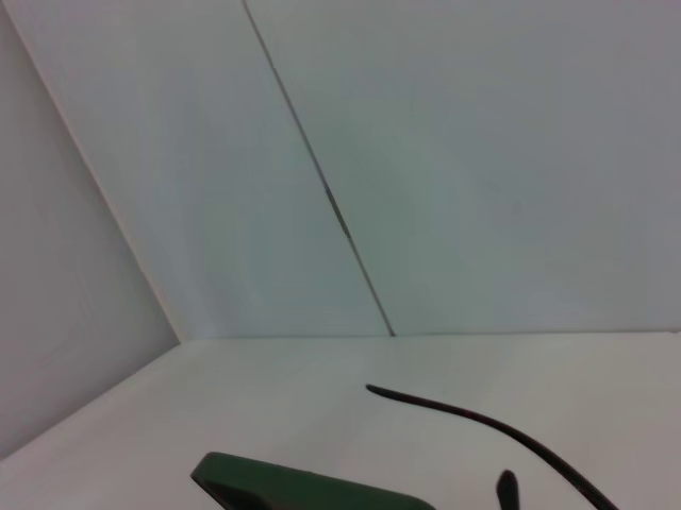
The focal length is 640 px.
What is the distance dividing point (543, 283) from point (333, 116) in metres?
0.22

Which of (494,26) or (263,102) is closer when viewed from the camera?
(494,26)

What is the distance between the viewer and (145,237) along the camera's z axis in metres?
0.83

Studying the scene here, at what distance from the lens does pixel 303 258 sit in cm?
65.6

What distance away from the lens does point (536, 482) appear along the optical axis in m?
0.36

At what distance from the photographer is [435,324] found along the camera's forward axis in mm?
584

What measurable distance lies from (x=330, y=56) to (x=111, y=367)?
52.7 cm

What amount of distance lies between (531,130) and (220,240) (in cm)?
40.7

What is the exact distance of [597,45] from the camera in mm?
387

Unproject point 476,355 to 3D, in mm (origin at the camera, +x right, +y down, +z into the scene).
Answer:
(105, 81, 529)

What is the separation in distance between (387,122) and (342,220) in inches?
4.64

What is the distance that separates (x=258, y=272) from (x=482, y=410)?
1.126 ft

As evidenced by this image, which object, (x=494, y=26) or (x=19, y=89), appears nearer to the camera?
(x=494, y=26)

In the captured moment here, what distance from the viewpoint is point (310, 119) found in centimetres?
55.9

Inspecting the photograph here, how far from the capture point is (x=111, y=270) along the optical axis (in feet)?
2.75

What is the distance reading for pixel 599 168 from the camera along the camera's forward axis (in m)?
0.42

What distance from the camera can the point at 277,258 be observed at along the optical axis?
68.5 centimetres

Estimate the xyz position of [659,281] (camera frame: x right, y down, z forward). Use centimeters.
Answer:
(20.8, 1.6, 43.4)

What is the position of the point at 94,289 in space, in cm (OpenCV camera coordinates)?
(-32.0, 4.1, 82.0)

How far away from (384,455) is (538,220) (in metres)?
0.20
